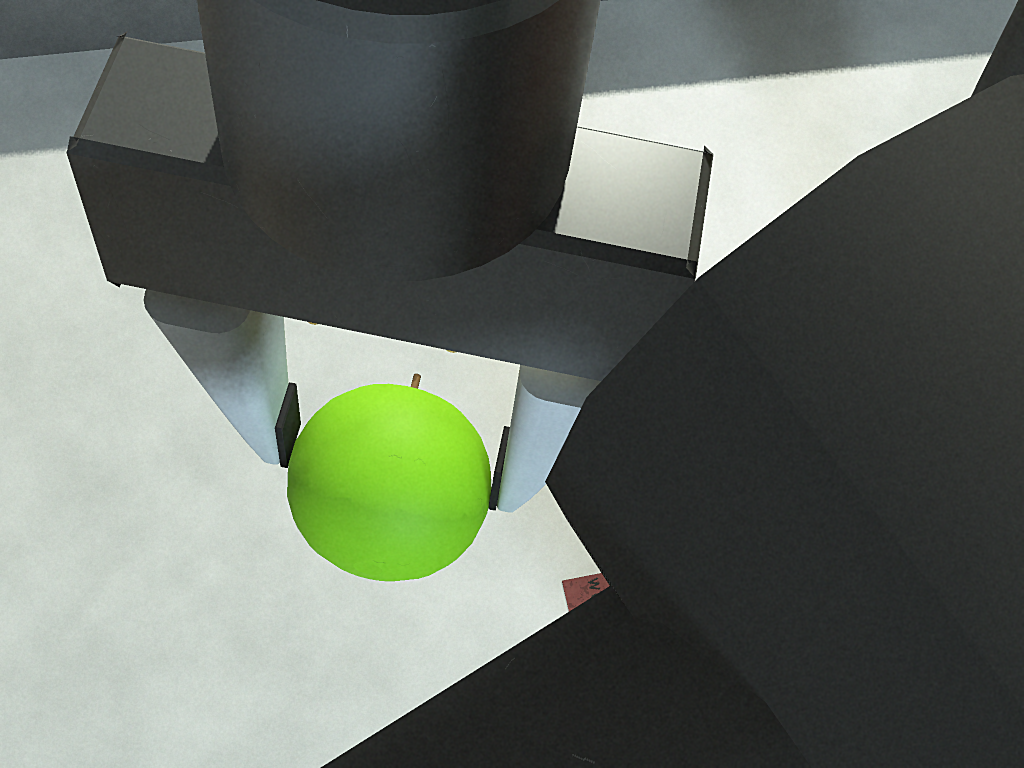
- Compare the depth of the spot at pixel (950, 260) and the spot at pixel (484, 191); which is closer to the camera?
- the spot at pixel (950, 260)
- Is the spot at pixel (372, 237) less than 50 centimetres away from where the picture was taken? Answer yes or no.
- yes
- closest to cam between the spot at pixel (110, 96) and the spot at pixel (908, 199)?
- the spot at pixel (908, 199)
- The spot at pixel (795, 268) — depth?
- about 16.1 centimetres
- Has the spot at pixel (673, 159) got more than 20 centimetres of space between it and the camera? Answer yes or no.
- yes
